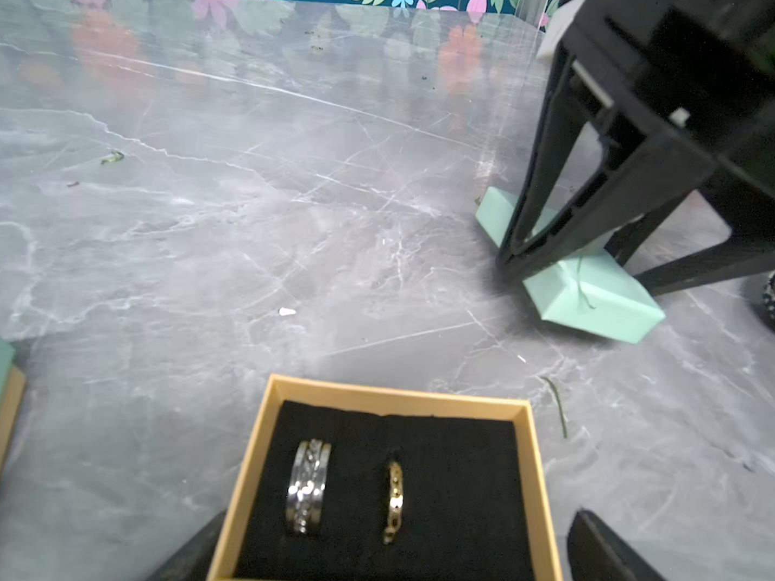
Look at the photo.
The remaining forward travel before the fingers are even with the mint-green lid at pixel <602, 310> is 0.066 meters.
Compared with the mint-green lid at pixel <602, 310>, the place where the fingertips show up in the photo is lower.
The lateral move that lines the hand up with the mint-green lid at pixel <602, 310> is 0.073 meters right.
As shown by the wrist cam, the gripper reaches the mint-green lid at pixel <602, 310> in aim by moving up.
